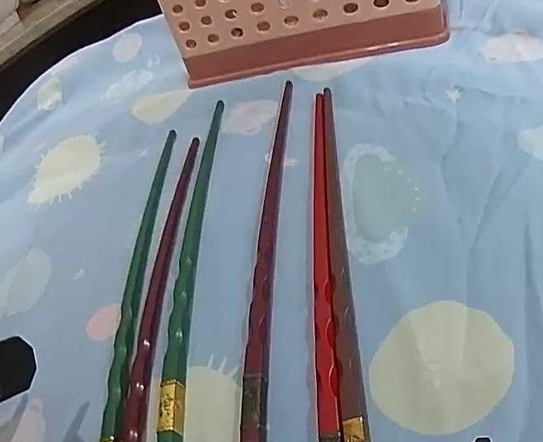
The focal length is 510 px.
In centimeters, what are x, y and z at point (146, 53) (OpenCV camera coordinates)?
(-11.9, -15.4, 44.2)

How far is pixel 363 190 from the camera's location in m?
0.22

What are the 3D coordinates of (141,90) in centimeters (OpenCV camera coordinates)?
(-11.0, -10.9, 40.4)

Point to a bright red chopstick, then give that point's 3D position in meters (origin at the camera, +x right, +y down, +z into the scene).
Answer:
(323,273), at (0.019, 0.020, 0.189)

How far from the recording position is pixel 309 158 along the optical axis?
248mm

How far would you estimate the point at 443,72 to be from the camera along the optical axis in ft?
0.89

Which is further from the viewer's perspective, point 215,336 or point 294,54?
point 294,54

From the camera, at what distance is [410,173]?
217mm

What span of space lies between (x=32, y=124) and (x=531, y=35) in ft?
1.37

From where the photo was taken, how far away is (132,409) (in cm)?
17.5

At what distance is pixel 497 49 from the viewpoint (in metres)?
0.28

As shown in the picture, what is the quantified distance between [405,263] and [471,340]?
0.138 feet

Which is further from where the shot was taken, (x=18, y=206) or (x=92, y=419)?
(x=18, y=206)

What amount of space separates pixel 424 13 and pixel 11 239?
29.4cm

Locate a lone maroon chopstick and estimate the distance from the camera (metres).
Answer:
(263,290), 0.191 metres

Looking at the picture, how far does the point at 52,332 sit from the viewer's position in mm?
228

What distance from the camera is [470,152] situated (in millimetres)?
215

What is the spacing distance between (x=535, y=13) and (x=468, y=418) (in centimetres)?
28.6

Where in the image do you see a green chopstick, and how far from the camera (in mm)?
(128, 306), 217 mm

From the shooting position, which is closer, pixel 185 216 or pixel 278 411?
pixel 278 411
